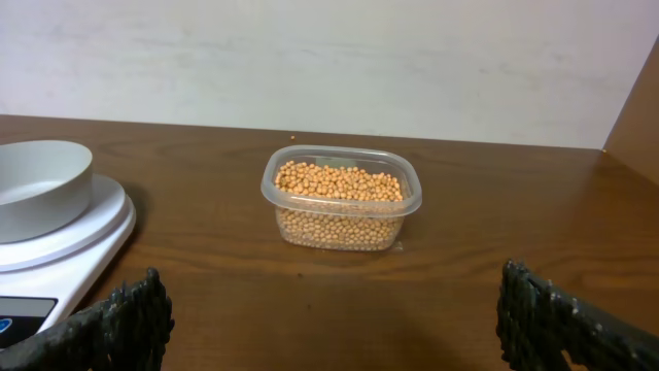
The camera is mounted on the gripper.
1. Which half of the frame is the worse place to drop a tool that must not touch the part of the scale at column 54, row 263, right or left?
left
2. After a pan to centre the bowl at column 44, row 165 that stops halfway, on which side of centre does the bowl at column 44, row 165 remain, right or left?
left
